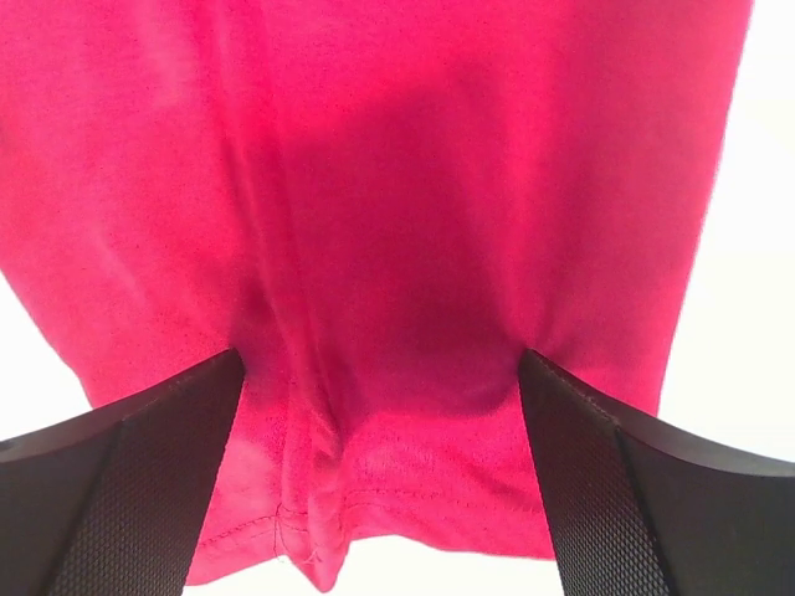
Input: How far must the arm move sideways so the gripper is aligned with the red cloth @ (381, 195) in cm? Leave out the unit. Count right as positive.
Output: +0.2
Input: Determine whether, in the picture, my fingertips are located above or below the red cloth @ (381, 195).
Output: below
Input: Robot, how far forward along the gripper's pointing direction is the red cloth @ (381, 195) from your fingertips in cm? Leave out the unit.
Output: 1.5
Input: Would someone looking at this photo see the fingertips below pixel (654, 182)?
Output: yes
